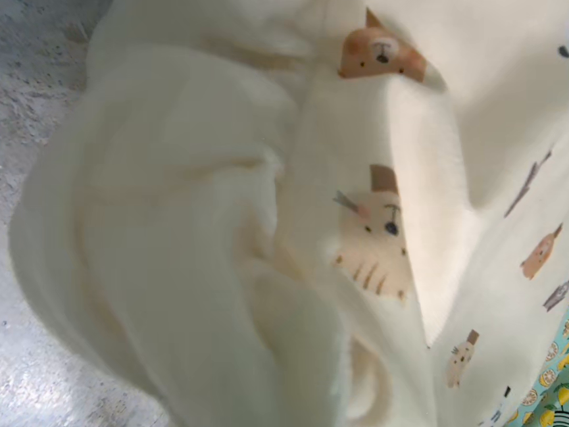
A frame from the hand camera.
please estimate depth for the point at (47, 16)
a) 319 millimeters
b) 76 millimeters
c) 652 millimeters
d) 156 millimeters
d
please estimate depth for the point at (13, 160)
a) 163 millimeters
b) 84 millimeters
a
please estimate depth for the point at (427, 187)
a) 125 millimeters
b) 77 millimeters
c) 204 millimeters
a
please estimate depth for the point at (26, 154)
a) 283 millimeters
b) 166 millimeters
b
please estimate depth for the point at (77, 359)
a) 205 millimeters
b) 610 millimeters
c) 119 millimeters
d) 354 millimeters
a
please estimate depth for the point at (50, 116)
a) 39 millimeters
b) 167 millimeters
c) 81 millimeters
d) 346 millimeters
b
